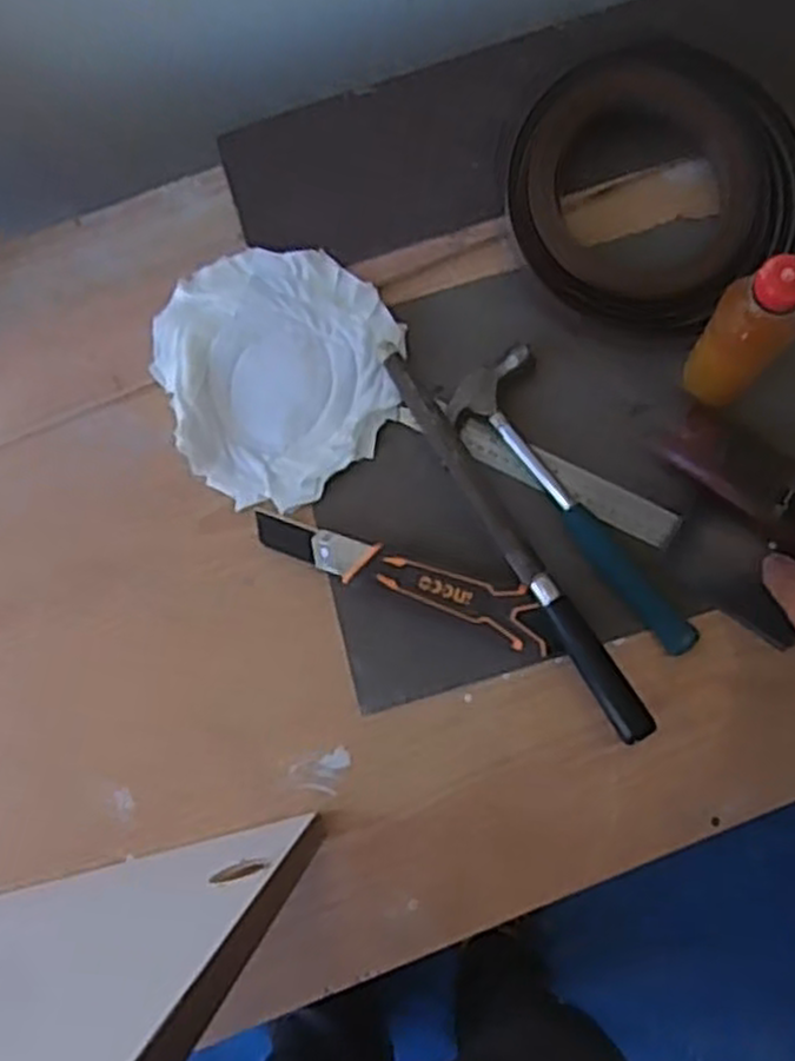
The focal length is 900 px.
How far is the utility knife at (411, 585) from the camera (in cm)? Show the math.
Opposite edges: (255, 512), (552, 634)
Physical size across the line of sight ≈ 22.7 cm
Size in pixels = sqrt((552 - 255)^2 + (634 - 512)^2) = 321 px
Distance = focal length * physical size / size in pixels = 900 * 22.7 / 321 = 63.6 cm
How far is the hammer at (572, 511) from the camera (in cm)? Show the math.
Opposite edges: (502, 356), (680, 656)
Physical size across the line of sight ≈ 24.9 cm
Size in pixels = sqrt((680 - 502)^2 + (656 - 356)^2) = 349 px
Distance = focal length * physical size / size in pixels = 900 * 24.9 / 349 = 64.2 cm
